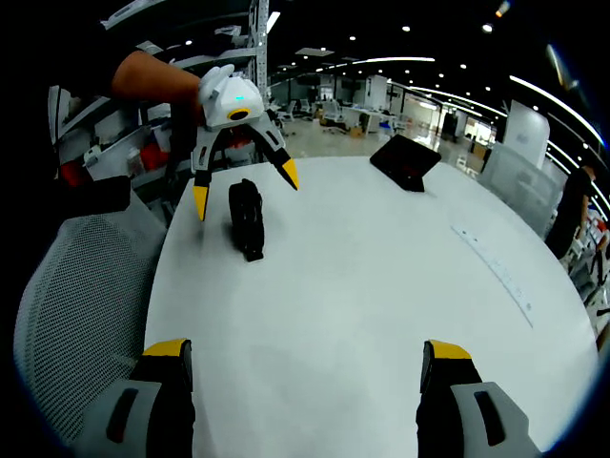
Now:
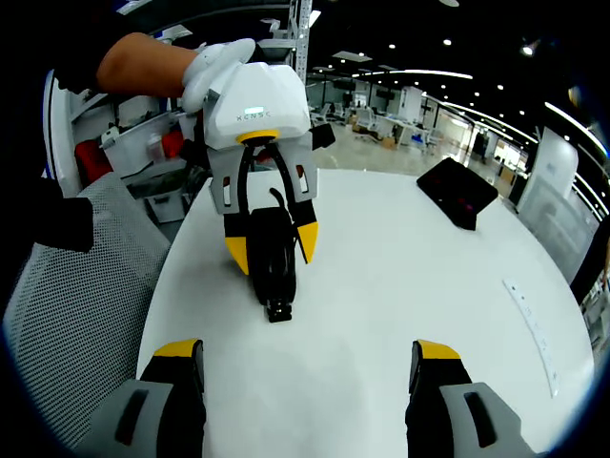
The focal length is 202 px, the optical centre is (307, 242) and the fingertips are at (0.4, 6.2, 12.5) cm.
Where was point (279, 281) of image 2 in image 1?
[251, 227]
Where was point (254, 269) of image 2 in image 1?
[236, 222]
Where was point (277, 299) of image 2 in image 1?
[253, 249]
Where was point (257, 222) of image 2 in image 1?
[236, 190]
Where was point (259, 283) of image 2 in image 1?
[239, 232]
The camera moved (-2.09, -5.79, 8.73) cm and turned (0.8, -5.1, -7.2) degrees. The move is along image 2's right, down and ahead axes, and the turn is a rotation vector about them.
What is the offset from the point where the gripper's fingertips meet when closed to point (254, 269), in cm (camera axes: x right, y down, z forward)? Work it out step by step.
Match in image 1: (236, 222)
Lens distortion: small
Without the rotation = (236, 222) rotated by (-0.8, 5.1, 7.2) degrees = (258, 218)
Parallax in y = 218 - 269 = -51 px
Pixels from centre = 218 - 242 = -24 px
Depth = (focal length * move down - pixels from centre * move ahead) / parallax = (202 * (-5.79) - (-24) * 8.73) / (-51) = (-1169.58 - (-209.52)) / (-51) = -960.06 / (-51) = 18.8 cm
Right of the camera ≈ -5.1 cm
Down from the camera ≈ 2.6 cm
Offset = (right, down, depth) - fingertips = (-5.1, 2.6, 18.8) - (0.4, 6.2, 12.5) = (-5.5, -3.6, 6.3) cm
If I closed now, would that point be between the fingertips? no
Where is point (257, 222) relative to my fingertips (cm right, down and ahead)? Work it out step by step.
Match in image 1: (236, 190)
Lens distortion: too large to triangulate
Estimated depth ≈ 18.5 cm
Right of the camera = (x - centre x) * depth / focal length = (257 - 307) * 18.5 / 202 = -4.6 cm
Down from the camera = (y - centre y) * depth / focal length = (222 - 242) * 18.5 / 202 = -1.8 cm
Offset = (right, down, depth) - fingertips = (-4.6, -1.8, 18.5) - (0.4, 6.2, 12.5) = (-5.0, -8.0, 6.0) cm
If I closed now, would that point be between the fingertips? no
